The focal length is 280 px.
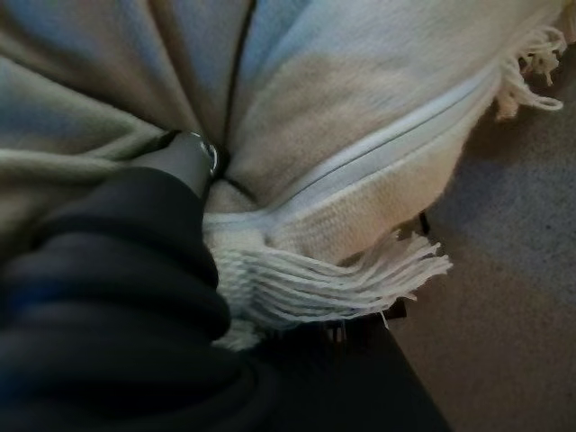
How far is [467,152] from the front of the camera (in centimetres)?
30.9
